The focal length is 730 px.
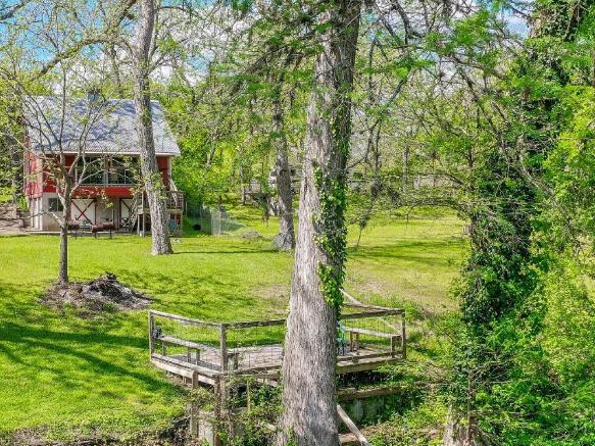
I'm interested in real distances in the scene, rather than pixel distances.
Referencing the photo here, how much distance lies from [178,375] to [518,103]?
27.0 ft

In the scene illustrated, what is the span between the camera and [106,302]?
19567 mm

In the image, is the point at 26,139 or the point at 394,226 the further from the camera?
the point at 394,226

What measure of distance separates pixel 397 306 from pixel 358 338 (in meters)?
3.74

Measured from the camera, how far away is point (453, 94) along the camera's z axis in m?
12.6

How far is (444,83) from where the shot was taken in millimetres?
11072

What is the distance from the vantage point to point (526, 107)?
504 inches

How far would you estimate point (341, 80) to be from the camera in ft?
36.8

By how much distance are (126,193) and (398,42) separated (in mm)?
29034

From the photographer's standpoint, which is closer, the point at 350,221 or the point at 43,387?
the point at 350,221

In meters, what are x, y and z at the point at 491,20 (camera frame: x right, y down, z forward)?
(2.54, -2.65, 9.89)

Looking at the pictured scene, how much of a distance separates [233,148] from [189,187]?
2392 cm

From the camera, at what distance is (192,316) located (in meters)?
19.1

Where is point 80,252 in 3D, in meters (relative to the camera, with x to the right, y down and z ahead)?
(-8.15, 1.11, 26.95)

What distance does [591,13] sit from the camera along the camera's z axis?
1357cm

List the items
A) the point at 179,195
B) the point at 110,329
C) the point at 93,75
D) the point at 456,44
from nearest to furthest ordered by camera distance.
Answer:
the point at 456,44 < the point at 110,329 < the point at 93,75 < the point at 179,195

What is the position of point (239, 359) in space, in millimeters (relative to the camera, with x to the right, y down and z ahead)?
(-1141, 2676, 14177)

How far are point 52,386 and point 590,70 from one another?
11921 mm

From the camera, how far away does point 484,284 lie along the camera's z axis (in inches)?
530

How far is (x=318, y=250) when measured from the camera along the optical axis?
38.1ft

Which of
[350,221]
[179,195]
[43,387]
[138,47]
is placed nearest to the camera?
[350,221]

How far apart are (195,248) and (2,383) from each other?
51.2 feet

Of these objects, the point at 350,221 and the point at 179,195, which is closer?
the point at 350,221
